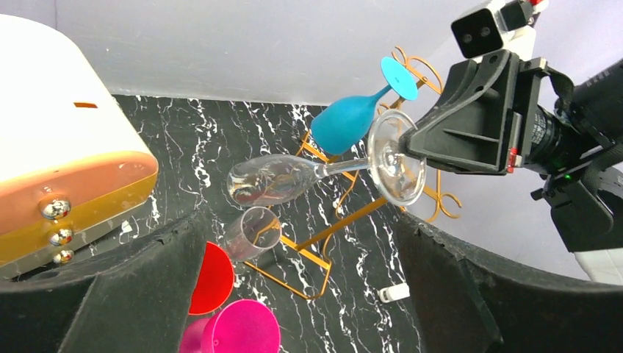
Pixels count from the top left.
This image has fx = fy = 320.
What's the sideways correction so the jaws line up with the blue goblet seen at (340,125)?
Estimate: 5.9 cm to the right.

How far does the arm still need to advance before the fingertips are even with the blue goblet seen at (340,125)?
Roughly 32.1 cm.

